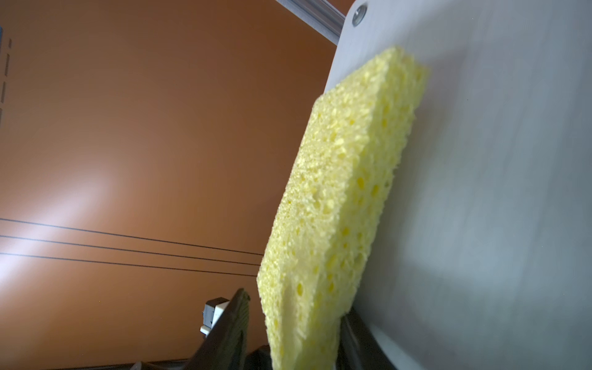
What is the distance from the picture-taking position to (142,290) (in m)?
0.550

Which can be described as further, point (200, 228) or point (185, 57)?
point (200, 228)

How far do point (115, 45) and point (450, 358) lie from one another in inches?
23.11

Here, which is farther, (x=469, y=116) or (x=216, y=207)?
(x=216, y=207)

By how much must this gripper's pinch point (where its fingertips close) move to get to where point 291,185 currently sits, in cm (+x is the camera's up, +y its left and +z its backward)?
(4.7, -0.2, -3.4)

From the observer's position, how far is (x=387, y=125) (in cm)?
7.3

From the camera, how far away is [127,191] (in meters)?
0.474

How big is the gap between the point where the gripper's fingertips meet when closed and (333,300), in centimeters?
2.7

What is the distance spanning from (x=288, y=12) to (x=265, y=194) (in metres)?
0.427

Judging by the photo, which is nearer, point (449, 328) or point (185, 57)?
point (449, 328)

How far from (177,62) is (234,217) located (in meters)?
0.371

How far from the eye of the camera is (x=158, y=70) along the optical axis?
0.432m

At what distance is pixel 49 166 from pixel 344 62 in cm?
58.5

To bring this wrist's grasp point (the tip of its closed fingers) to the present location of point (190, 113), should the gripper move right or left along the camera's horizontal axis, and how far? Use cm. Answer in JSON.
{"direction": "left", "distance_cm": 22.5}

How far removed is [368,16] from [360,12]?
0.039ft

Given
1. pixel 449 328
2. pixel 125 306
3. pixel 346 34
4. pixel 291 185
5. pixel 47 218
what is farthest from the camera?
pixel 125 306

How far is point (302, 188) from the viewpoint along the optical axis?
0.355ft

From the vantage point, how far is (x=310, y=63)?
21.26 inches

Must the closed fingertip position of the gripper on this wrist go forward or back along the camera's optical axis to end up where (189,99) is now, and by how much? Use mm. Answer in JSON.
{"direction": "forward", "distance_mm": 372}

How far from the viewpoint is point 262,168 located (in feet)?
1.875

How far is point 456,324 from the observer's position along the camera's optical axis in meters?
0.061

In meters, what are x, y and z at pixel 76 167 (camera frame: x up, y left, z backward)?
(0.023, 0.439, -0.429)

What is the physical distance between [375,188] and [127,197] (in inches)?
22.42

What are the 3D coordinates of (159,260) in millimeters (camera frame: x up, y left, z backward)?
(-199, 340, -544)

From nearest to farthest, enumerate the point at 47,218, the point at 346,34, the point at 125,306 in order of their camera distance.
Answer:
the point at 346,34 → the point at 47,218 → the point at 125,306

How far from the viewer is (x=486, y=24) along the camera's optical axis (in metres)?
0.072

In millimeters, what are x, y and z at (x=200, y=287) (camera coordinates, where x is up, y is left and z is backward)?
(-296, 259, -607)
